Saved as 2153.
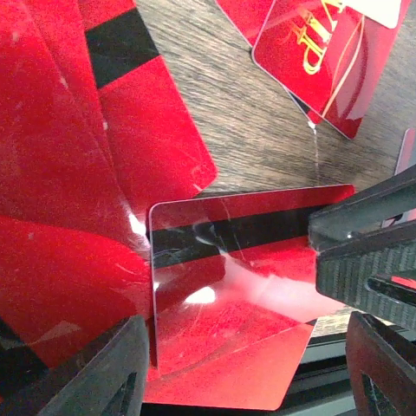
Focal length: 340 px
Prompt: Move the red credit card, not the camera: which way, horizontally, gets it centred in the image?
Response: left

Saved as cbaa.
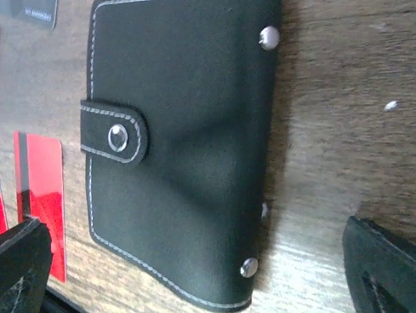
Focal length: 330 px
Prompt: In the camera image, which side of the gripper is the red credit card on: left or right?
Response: left

